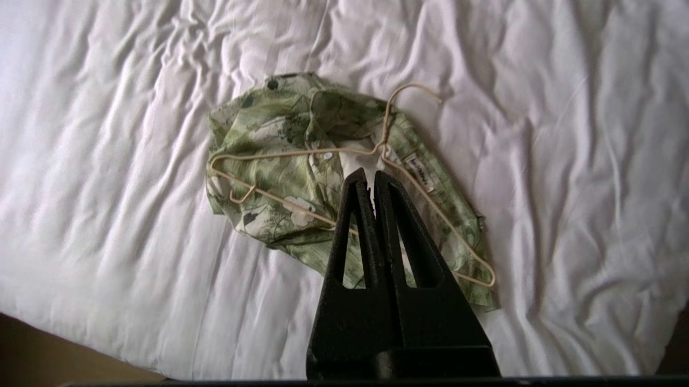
<question>From the camera's point of view, is the point at x=570, y=176 or the point at x=120, y=330 farther away?</question>
<answer>The farther one is the point at x=120, y=330.</answer>
<question>How much distance lies between the point at x=273, y=223 and the point at x=117, y=128, point to point? Use centimeters.</question>
<answer>Around 31.1 centimetres.</answer>
<question>closer to camera: the point at x=82, y=274 or the point at x=273, y=223?</question>
<answer>The point at x=273, y=223, it seems.</answer>
<question>please estimate depth for the point at x=496, y=223
Use centimeters.</question>
<answer>Roughly 47.2 centimetres from the viewpoint.</answer>
<question>Say the depth of the point at x=117, y=128. Use centimeters.</question>
<answer>Depth: 54.0 centimetres.</answer>
<question>What's the camera's distance to the point at x=494, y=172? Use centimeters.</question>
<answer>Approximately 47.6 centimetres.</answer>
